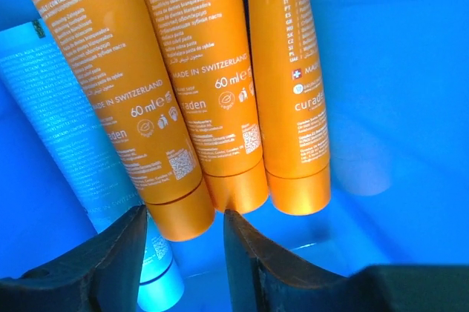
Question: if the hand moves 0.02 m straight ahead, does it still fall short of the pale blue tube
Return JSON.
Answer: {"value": true}

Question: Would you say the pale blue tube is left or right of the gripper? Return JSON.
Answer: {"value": "left"}

